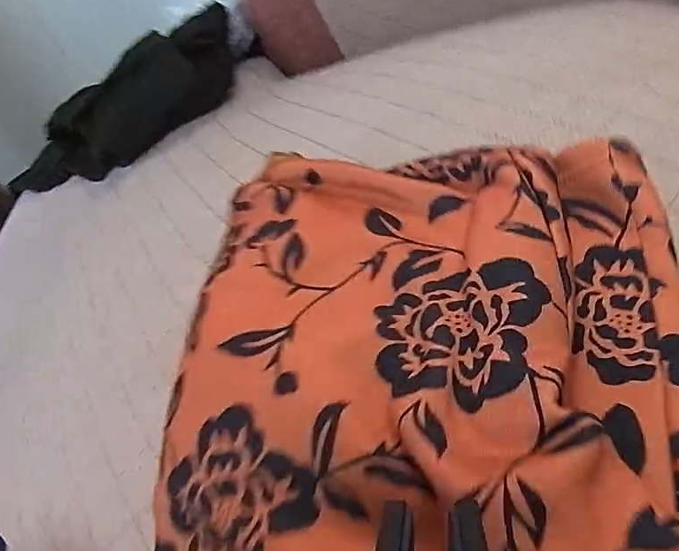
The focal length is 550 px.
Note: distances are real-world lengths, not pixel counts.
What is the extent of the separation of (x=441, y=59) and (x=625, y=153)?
293 millimetres

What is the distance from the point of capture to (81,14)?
873mm

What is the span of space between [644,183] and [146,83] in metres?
0.55

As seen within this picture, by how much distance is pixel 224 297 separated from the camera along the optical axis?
220mm

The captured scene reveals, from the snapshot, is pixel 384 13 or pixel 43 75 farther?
pixel 43 75

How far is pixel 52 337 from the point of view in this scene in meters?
0.49

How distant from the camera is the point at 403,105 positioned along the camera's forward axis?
1.495ft

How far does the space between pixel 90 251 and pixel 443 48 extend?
0.42 m

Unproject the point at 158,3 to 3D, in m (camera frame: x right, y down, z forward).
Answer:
(-0.339, -0.499, 0.861)

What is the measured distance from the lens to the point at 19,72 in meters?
0.96

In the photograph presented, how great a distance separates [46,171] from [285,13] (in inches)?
17.12

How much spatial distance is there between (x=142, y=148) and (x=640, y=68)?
51.1 centimetres

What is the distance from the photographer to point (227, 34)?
59.1 centimetres

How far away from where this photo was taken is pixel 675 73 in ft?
1.11

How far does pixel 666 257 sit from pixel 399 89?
1.084 feet

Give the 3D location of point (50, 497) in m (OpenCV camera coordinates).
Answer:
(-0.227, 0.154, 0.348)

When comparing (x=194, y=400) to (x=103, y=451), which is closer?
(x=194, y=400)

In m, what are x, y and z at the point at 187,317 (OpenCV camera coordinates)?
(-0.113, 0.028, 0.393)

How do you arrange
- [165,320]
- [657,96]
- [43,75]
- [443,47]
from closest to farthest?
[657,96]
[165,320]
[443,47]
[43,75]

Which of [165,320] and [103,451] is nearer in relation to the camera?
[103,451]

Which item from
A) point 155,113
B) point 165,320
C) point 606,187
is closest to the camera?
point 606,187

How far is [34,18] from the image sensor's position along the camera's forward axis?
0.87 metres

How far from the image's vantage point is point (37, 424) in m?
0.41
